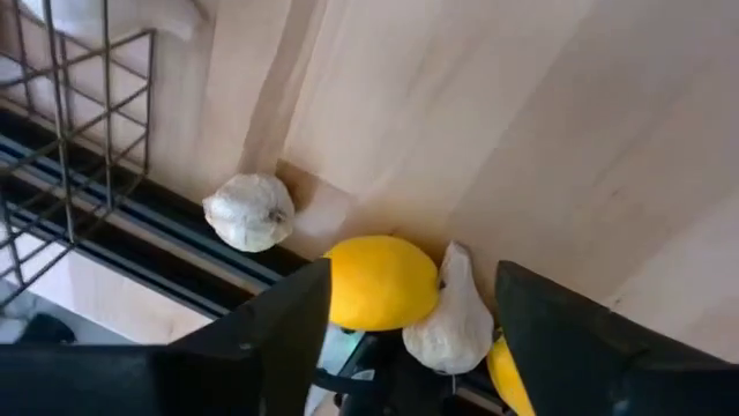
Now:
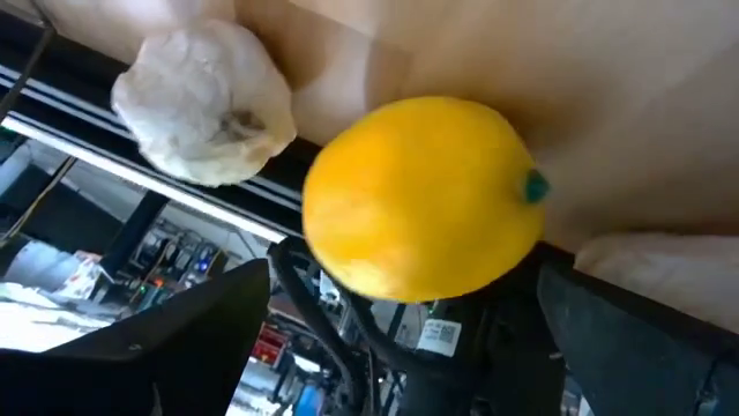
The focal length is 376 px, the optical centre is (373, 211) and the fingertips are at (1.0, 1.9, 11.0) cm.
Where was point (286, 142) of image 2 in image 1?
[287, 234]
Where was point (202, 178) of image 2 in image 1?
[247, 242]
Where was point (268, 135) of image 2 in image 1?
[283, 225]
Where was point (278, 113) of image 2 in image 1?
[290, 219]
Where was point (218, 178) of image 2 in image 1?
[253, 244]
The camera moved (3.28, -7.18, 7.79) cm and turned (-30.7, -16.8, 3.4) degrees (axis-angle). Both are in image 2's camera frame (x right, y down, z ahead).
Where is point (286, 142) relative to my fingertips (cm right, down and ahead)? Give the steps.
Same point in image 1: (287, 234)
Lens distortion: small
With the camera's turn undone = (287, 234) rotated by (30.7, 16.8, -3.4) degrees = (393, 21)
Shift in y = 21 - 142 = -121 px
Pixels from centre = 21 - 211 = -190 px
Depth = (focal length * move down - pixels from centre * move ahead) / shift = (376 * (-7.18) - (-190) * 7.79) / (-121) = (-2699.68 - (-1480.1)) / (-121) = -1219.58 / (-121) = 10.1 cm
Right of the camera = (x - centre x) * depth / focal length = (286 - 373) * 10.1 / 376 = -2.3 cm
Down from the camera = (y - centre y) * depth / focal length = (142 - 211) * 10.1 / 376 = -1.9 cm
Offset = (right, down, depth) - fingertips = (-2.3, -1.9, 10.1) - (1.0, 1.9, 11.0) = (-3.3, -3.8, -0.9) cm
Between the fingers? no
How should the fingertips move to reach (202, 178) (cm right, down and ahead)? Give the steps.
Same point in image 1: (247, 242)
Lens distortion: small
With the camera's turn undone = (247, 242) rotated by (30.7, 16.8, -3.4) degrees = (353, 35)
Shift in x = 353 - 202 = 151 px
Pixels from centre = 353 - 373 = -20 px
Depth = (focal length * move right - pixels from centre * move ahead) / shift = (376 * 3.28 - (-20) * 7.79) / 151 = (1233.28 - (-155.8)) / 151 = 1389.08 / 151 = 9.2 cm
Right of the camera = (x - centre x) * depth / focal length = (202 - 373) * 9.2 / 376 = -4.2 cm
Down from the camera = (y - centre y) * depth / focal length = (178 - 211) * 9.2 / 376 = -0.8 cm
Offset = (right, down, depth) - fingertips = (-4.2, -0.8, 9.2) - (1.0, 1.9, 11.0) = (-5.2, -2.7, -1.8) cm
Between the fingers? no
